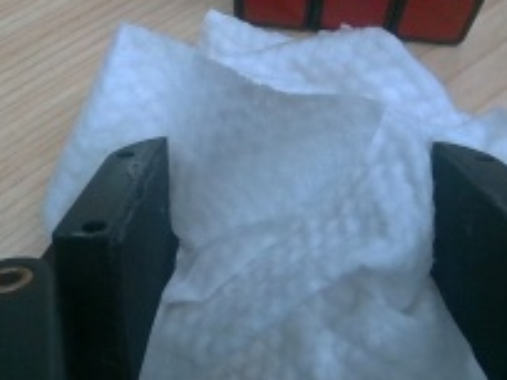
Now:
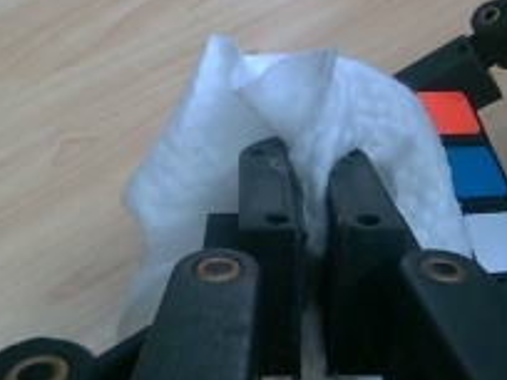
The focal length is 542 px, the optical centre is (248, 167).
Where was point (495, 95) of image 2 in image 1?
moved
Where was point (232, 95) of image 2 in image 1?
moved
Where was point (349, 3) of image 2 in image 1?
out of view
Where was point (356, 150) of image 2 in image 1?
moved
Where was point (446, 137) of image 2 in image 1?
moved
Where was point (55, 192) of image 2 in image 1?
out of view
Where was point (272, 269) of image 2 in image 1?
on the gripper
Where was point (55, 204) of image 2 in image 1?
out of view
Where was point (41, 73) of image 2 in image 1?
out of view
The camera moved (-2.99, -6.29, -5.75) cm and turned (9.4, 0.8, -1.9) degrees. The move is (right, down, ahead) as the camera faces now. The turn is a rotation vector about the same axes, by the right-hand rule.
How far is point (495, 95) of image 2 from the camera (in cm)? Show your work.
Match in image 1: it moved, so can't triangulate
Depth ≈ 14.8 cm
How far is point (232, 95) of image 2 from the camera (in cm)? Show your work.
Match in image 1: it moved, so can't triangulate
Depth ≈ 9.8 cm
